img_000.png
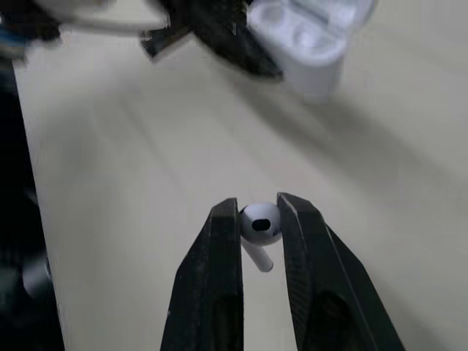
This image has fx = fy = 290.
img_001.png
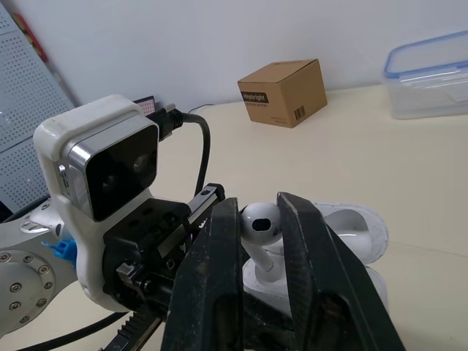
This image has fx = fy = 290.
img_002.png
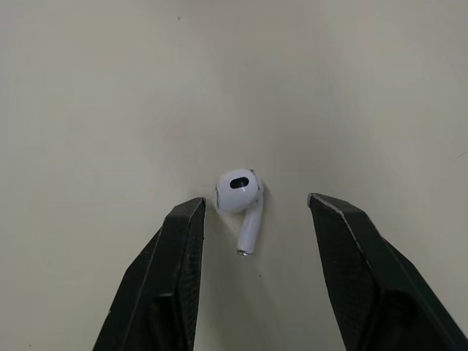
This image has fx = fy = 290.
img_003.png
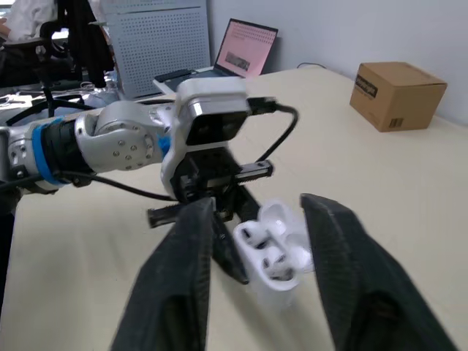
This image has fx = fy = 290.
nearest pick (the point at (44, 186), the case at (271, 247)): the case at (271, 247)
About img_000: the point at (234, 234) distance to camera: 0.072 m
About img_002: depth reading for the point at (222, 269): 0.102 m
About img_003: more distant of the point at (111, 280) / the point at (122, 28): the point at (122, 28)
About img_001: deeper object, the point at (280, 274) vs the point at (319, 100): the point at (319, 100)
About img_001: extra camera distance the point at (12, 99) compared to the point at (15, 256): 0.802 m
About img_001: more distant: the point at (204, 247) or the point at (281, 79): the point at (281, 79)
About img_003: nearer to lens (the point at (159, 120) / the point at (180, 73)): the point at (159, 120)
